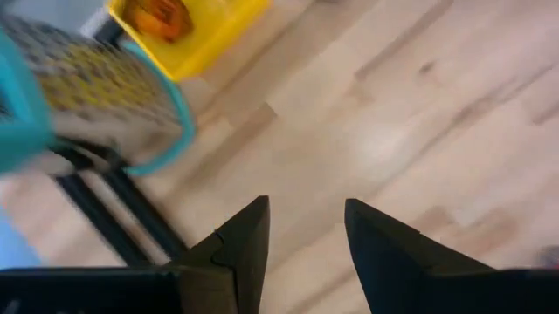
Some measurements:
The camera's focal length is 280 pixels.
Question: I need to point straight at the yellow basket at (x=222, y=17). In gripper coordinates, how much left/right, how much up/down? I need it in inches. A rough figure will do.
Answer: left 3 / up 4

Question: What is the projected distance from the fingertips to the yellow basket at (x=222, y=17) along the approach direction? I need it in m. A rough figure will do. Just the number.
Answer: 0.28

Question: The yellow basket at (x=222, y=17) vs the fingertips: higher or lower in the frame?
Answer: higher

